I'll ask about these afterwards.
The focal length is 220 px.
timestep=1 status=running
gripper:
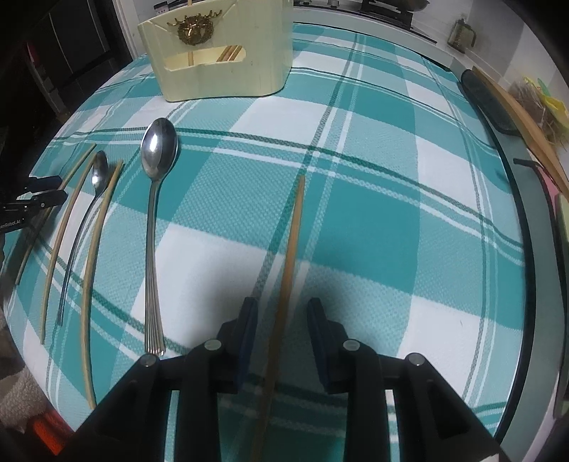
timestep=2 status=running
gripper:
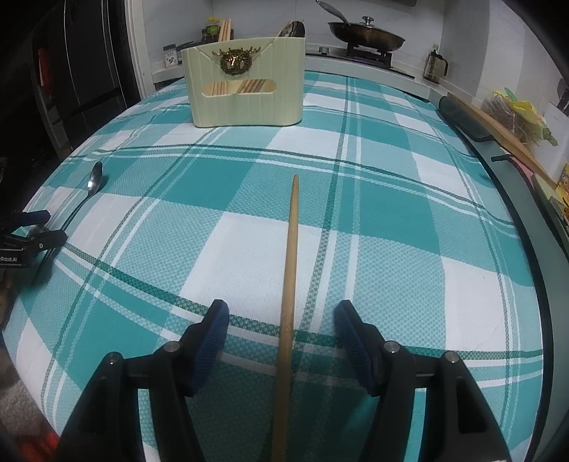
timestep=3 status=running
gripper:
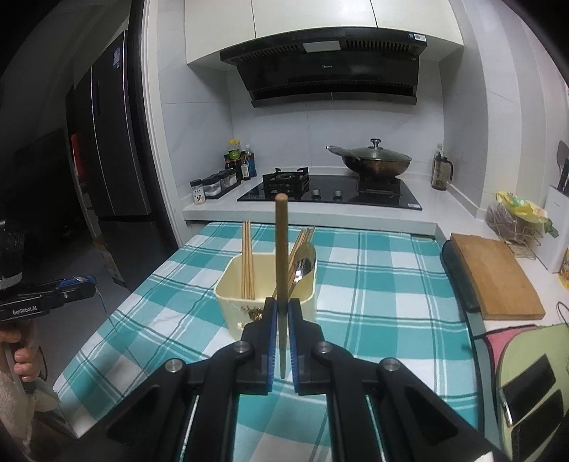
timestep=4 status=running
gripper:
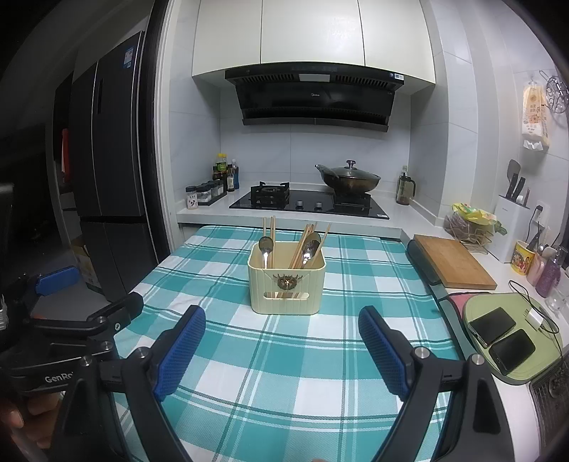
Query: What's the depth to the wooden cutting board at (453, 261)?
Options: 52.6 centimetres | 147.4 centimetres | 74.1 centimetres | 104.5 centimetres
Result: 52.6 centimetres
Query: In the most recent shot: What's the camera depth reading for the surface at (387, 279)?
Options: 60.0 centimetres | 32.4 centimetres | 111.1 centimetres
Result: 60.0 centimetres
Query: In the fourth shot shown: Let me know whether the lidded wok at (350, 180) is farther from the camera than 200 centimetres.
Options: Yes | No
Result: No
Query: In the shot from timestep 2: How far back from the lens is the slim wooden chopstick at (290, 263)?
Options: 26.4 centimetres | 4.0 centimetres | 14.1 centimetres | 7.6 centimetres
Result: 14.1 centimetres
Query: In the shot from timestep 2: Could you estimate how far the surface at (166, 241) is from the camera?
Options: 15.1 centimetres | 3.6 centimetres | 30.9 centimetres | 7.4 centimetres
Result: 15.1 centimetres
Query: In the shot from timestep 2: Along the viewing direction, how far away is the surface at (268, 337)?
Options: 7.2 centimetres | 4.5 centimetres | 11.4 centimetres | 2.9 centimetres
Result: 11.4 centimetres
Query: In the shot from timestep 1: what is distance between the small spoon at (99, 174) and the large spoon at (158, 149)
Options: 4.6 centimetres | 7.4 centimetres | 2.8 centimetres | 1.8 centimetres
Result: 7.4 centimetres
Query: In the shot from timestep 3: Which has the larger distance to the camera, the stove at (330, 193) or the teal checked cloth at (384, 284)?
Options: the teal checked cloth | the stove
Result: the stove
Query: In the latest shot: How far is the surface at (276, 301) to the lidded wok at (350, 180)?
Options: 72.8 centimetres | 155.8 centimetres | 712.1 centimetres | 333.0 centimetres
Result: 72.8 centimetres
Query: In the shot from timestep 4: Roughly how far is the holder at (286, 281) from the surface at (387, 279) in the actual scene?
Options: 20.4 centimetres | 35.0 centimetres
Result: 35.0 centimetres
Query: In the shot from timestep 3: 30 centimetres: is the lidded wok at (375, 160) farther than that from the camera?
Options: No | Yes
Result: Yes
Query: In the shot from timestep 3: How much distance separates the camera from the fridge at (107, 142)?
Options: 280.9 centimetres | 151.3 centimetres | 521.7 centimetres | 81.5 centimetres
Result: 81.5 centimetres
